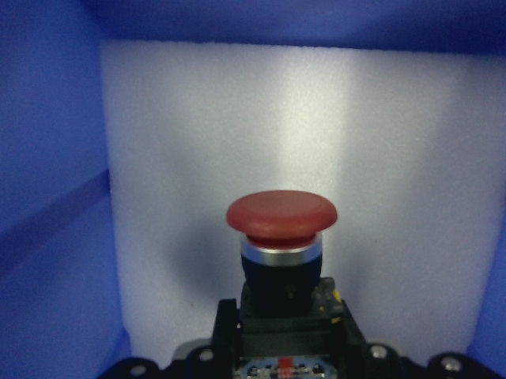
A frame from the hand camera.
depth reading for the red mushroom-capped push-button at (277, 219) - 0.130 meters
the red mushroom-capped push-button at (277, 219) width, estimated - 0.041 meters
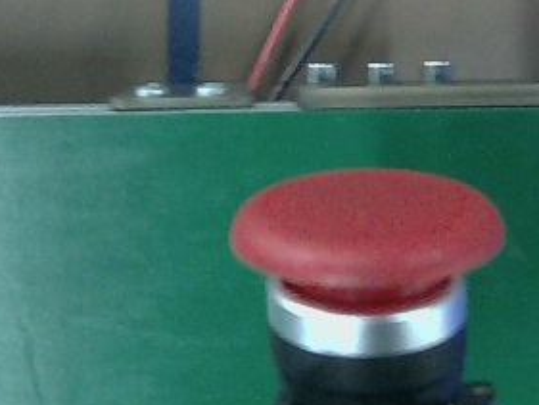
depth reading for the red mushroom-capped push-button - 0.130 meters
